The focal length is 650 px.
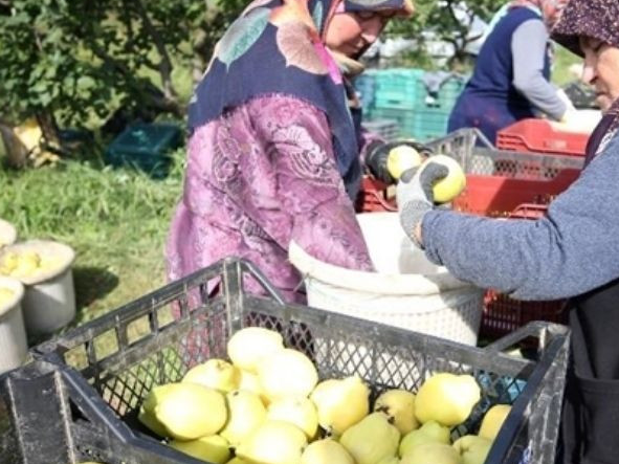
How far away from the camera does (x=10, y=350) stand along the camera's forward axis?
13.6ft

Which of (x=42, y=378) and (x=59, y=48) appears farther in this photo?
(x=59, y=48)

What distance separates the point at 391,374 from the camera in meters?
1.60

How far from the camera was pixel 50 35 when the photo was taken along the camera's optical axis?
5.99 metres

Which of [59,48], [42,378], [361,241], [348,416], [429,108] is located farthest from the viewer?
[429,108]

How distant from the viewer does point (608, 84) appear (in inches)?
60.4

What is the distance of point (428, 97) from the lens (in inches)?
308

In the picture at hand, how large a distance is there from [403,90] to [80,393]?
7004 mm

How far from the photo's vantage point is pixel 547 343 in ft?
4.65

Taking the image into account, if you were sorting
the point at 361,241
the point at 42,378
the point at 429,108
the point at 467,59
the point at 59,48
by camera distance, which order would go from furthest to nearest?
1. the point at 467,59
2. the point at 429,108
3. the point at 59,48
4. the point at 361,241
5. the point at 42,378

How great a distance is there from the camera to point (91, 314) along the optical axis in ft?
16.1

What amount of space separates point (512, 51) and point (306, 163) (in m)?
2.74

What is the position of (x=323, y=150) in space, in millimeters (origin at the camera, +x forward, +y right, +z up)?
(2051, 48, 255)

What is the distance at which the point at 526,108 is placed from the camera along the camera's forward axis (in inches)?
174

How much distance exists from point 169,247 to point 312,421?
1283mm

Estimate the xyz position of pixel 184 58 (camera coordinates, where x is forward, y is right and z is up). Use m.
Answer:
(7.95, -1.46, 2.06)

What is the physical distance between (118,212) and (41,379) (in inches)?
198

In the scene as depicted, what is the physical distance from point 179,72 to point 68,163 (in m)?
5.63

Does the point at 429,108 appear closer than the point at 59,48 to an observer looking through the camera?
No

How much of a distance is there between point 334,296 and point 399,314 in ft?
0.66

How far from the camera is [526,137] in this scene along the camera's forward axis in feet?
12.3

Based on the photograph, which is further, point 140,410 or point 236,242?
point 236,242

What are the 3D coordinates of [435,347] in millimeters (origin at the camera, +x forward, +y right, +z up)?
(1489, 295, -269)
